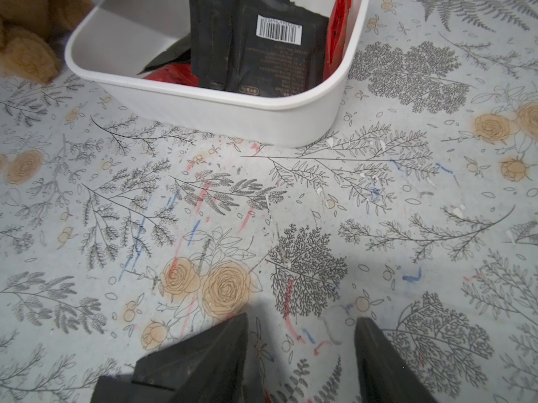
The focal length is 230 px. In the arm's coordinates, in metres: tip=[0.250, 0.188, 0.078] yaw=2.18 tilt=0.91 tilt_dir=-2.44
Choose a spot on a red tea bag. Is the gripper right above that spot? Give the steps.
Red tea bag: at (336, 32)
Spot straight below the gripper: (313, 325)
Error right in the image ≈ 0.026 m
Error up in the image ≈ 0.199 m
Image right, in the arm's axes = (cos(yaw), sin(yaw)) = (cos(2.18), sin(2.18)) = (-0.572, 0.820)
Image up, in the arm's axes = (-sin(yaw), cos(yaw)) = (-0.820, -0.572)
Move = error right × image right + error up × image up = 0.026 × (-0.572, 0.820) + 0.199 × (-0.820, -0.572) = (-0.178, -0.093) m
Goal = tip + move = (0.250, 0.188) + (-0.178, -0.093) = (0.072, 0.095) m
Length of the move = √((-0.178)² + (-0.093)²) = 0.201 m
Lined up (within 0.02 m)? 0.201 ≥ 0.02, so no
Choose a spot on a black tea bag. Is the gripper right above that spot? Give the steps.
Black tea bag: at (280, 32)
Spot straight below the gripper: (313, 325)
Error right in the image ≈ -0.019 m
Error up in the image ≈ 0.196 m
Image right, in the arm's axes = (cos(yaw), sin(yaw)) = (cos(2.18), sin(2.18)) = (-0.572, 0.820)
Image up, in the arm's axes = (-sin(yaw), cos(yaw)) = (-0.820, -0.572)
Move = error right × image right + error up × image up = -0.019 × (-0.572, 0.820) + 0.196 × (-0.820, -0.572) = (-0.150, -0.128) m
Goal = tip + move = (0.250, 0.188) + (-0.150, -0.128) = (0.100, 0.060) m
Length of the move = √((-0.150)² + (-0.128)²) = 0.197 m
Lined up (within 0.02 m)? 0.197 ≥ 0.02, so no
